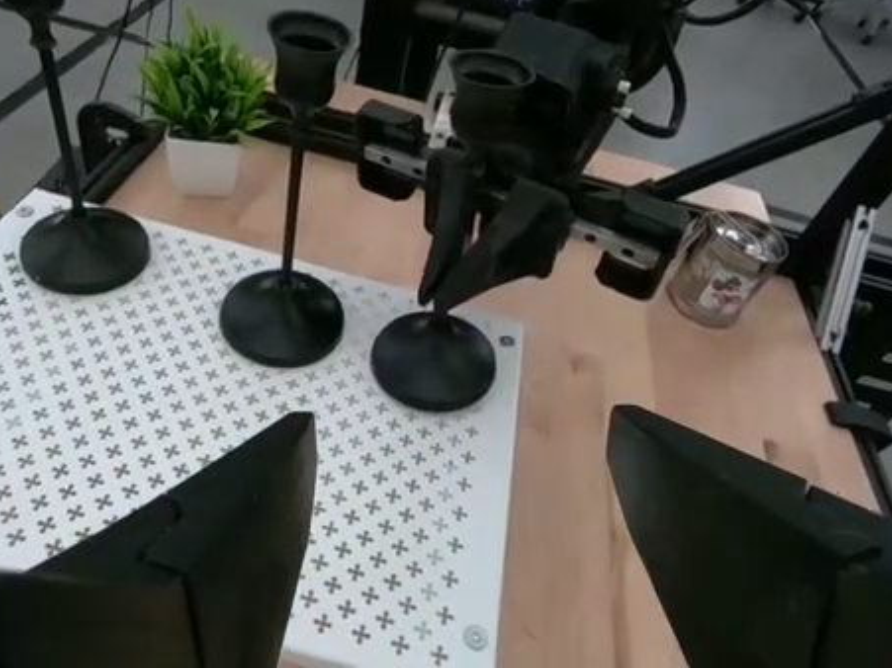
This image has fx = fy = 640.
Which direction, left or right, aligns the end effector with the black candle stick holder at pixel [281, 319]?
left
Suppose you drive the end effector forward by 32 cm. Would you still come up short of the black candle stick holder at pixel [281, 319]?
no
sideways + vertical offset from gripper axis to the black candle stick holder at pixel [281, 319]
left: 7.3 cm, then down: 6.1 cm
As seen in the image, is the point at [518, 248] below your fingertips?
no
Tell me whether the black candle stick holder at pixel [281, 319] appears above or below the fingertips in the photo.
above
